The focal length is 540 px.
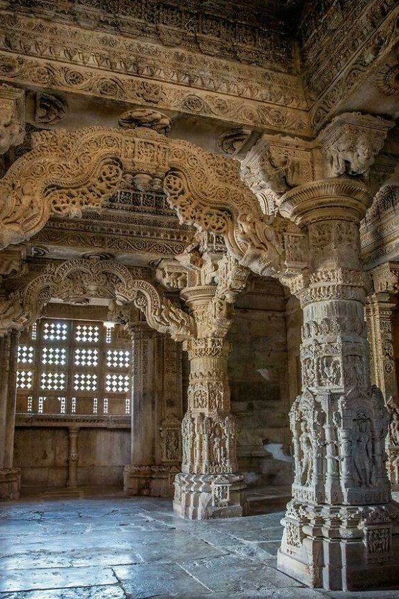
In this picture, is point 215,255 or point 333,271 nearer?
point 333,271

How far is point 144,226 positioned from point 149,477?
208 inches

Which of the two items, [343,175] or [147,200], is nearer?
[343,175]

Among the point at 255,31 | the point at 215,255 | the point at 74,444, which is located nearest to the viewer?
the point at 255,31

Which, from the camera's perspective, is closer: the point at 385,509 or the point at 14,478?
the point at 385,509

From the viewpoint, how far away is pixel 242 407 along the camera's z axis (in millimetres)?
12018

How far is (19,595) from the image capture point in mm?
4287

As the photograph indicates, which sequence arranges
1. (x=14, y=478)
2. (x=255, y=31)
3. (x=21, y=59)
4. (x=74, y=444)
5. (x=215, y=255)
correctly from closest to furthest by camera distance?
(x=21, y=59)
(x=255, y=31)
(x=215, y=255)
(x=14, y=478)
(x=74, y=444)

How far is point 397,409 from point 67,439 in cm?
798

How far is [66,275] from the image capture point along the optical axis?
351 inches

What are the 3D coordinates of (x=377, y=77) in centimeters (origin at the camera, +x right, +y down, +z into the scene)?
(141, -176, 434)

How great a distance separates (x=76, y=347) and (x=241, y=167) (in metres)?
9.74

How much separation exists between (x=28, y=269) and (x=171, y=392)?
12.6 feet

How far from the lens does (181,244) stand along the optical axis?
8.64m

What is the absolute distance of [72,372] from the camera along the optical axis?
13827mm

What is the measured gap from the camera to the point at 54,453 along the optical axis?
1308 centimetres

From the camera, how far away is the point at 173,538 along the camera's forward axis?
6.56 m

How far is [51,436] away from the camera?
1312 cm

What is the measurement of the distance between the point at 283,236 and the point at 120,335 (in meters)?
9.83

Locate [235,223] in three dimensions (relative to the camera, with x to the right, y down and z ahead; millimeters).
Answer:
(345, -723, 5184)

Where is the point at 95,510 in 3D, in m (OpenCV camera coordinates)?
(-1.76, 3.58, 9.13)

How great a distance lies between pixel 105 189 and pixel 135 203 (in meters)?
3.24

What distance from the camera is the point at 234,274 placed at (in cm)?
771
